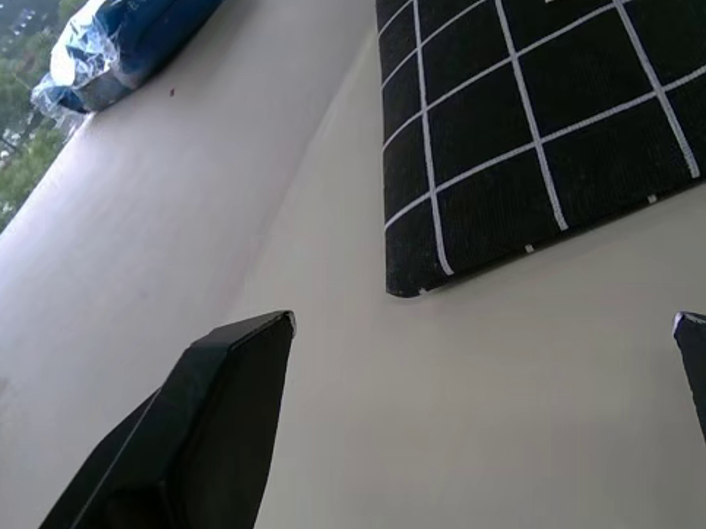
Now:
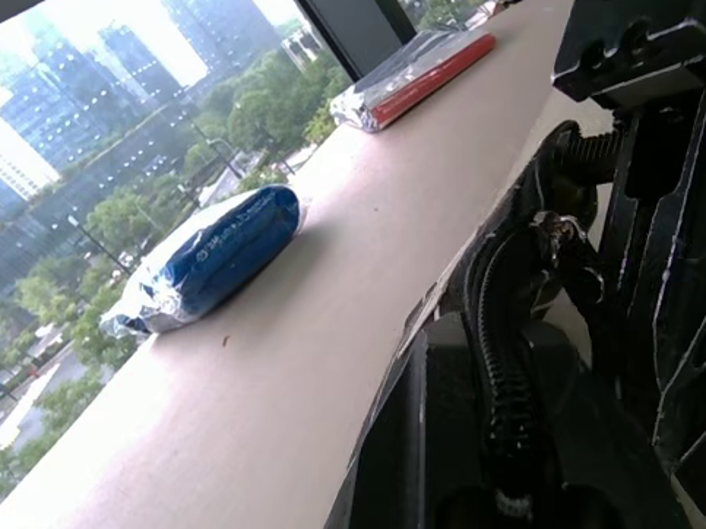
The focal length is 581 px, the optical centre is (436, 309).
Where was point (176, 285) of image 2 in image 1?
[111, 35]
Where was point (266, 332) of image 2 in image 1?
[215, 71]
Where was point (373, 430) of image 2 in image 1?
on the gripper
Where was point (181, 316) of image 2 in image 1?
[120, 83]
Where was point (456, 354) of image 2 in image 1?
on the gripper
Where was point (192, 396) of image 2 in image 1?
[151, 139]
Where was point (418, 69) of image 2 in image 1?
out of view
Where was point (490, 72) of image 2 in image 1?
out of view
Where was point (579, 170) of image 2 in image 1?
out of view
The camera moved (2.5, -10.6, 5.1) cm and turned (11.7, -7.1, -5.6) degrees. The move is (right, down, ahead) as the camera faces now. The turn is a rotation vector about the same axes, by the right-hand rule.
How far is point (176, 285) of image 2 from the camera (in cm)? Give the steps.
In image 1: (111, 35)
Lens distortion: small
With the camera's turn undone = (111, 35) rotated by (-11.7, 7.1, 5.6) degrees = (238, 157)
Shift in y = 157 − 285 = -128 px
Pixels from centre = 157 − 309 = -152 px
Depth = (focal length × move down − pixels from centre × move ahead) / shift = (581 × (-10.6) − (-152) × 5.1) / (-128) = (-6158.6 − (-775.2)) / (-128) = -5383.4 / (-128) = 42.1 cm
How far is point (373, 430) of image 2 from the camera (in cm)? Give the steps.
In image 1: it moves with the camera, so can't triangulate
Depth by eye ≈ 7.1 cm
